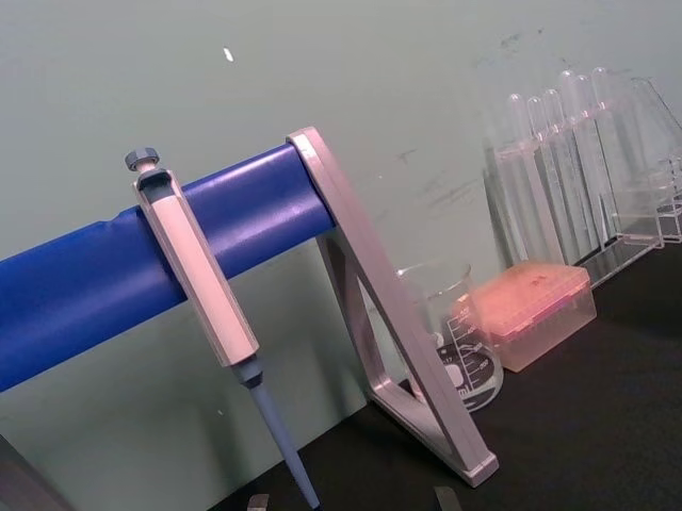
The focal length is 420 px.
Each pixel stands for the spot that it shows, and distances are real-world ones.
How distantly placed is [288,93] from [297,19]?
0.265 feet

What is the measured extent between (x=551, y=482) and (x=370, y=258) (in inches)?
8.91

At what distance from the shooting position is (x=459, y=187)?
0.54 m

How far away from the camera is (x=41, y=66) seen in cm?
37.3

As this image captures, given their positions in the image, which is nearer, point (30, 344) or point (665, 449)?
point (30, 344)

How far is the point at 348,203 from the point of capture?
298 mm

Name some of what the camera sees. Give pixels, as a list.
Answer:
- beaker [466,341]

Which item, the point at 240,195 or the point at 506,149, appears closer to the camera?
the point at 240,195

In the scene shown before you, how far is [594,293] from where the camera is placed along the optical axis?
530 mm

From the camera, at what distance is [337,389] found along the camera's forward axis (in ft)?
1.61

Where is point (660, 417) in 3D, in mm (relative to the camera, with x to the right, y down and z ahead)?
(260, 138, 340)

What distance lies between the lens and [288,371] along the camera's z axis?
18.55 inches

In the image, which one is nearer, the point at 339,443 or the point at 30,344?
the point at 30,344

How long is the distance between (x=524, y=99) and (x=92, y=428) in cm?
64.3

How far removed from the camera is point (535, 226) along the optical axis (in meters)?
0.57

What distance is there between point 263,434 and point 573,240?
1.605ft

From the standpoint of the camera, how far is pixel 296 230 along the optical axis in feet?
0.93

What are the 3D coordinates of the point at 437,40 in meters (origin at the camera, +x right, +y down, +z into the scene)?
(0.117, -0.258, 0.517)
